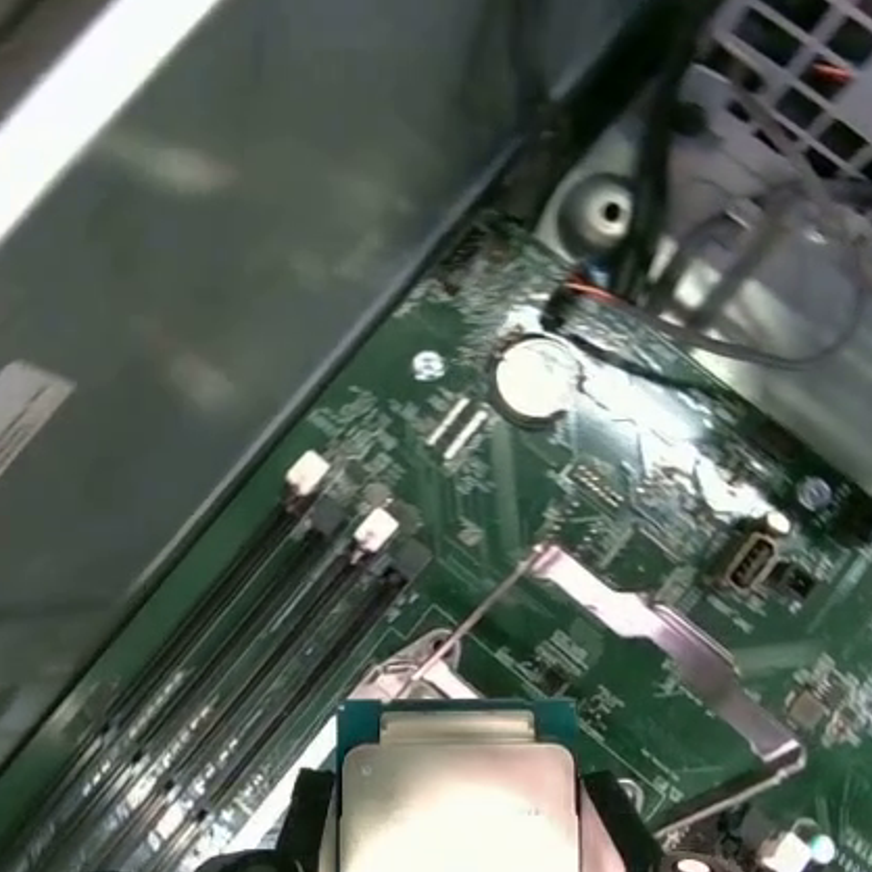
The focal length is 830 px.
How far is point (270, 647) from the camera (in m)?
0.198
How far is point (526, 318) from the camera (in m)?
0.211
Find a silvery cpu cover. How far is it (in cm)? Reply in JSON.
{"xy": [662, 647], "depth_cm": 19.9}
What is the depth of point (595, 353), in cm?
20.9
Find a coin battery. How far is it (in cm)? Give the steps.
Pixel: (535, 376)
Edge pixels: (537, 336), (537, 426)
Apparent size = 426 - 336 = 90 px
Actual size ≈ 2.2 cm
Distance = focal length · actual size / apparent size = 830 · 2.2 / 90 = 20.3 cm
